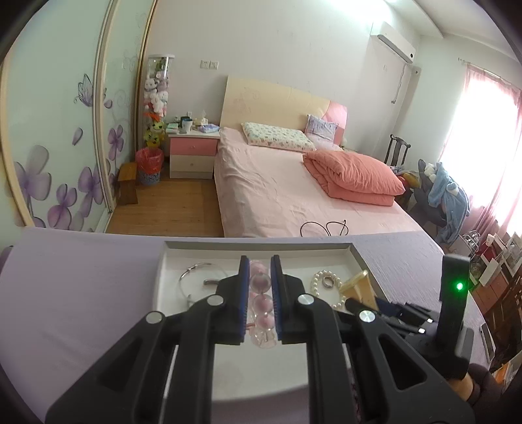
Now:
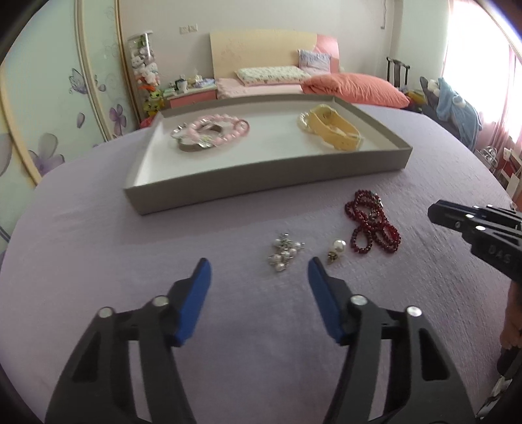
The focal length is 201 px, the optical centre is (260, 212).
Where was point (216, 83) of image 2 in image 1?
[220, 132]
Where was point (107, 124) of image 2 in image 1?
[103, 146]
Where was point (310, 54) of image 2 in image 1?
[318, 121]
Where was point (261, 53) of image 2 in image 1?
[271, 110]
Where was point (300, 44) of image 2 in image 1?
[311, 109]
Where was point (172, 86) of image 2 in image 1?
[176, 122]
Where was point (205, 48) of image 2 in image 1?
[219, 90]
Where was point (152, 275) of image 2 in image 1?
out of view
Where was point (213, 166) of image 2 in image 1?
[229, 354]
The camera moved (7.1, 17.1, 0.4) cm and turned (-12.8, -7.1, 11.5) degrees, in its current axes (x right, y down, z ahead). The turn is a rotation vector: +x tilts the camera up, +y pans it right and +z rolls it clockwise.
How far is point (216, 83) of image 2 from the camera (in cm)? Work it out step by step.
Same point in image 1: (220, 132)
Lens distortion: too large to triangulate
Depth by eye ≈ 160.8 cm
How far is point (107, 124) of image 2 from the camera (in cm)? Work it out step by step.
Same point in image 1: (103, 146)
Lens distortion: too large to triangulate
Depth by eye ≈ 102.2 cm
